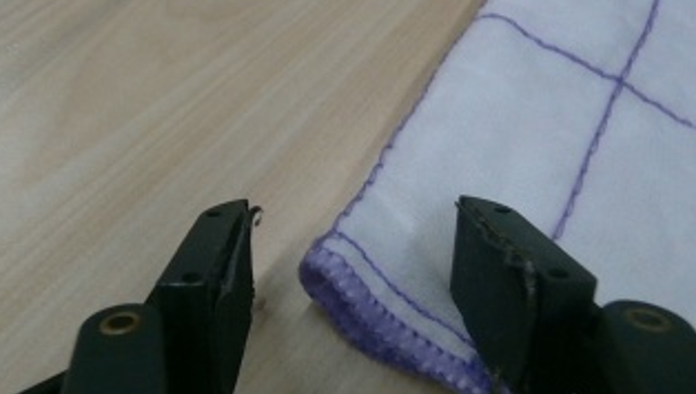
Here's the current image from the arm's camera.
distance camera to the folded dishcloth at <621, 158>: 5.3 inches
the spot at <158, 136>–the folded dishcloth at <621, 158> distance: 5.1 inches
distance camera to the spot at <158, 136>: 5.4 inches
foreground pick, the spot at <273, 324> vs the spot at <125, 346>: the spot at <125, 346>
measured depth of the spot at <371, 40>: 6.2 inches
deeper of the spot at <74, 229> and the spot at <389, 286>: the spot at <74, 229>
